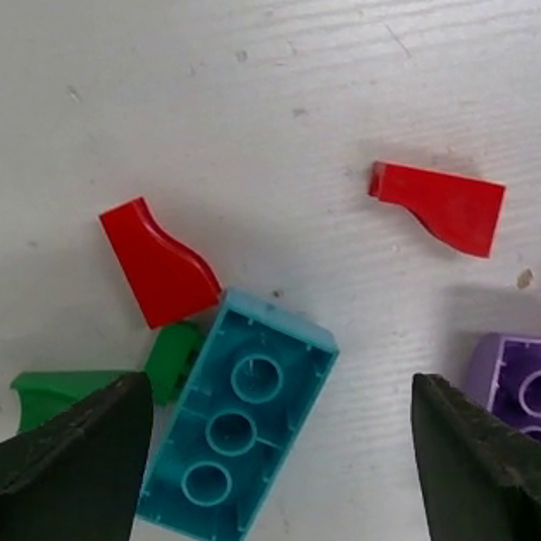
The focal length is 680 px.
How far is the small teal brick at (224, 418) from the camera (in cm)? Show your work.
Real size ≈ 3.1 cm
Endpoints: (180, 399), (290, 448)
Apparent size = √((290 − 180)² + (448 − 399)²) = 120 px
Distance from the camera = focal length × real size ÷ apparent size = 680 × 3.1 ÷ 120 = 17.6 cm
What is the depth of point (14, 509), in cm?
8.1
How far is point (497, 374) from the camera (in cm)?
17.3
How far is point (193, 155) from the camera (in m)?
0.176
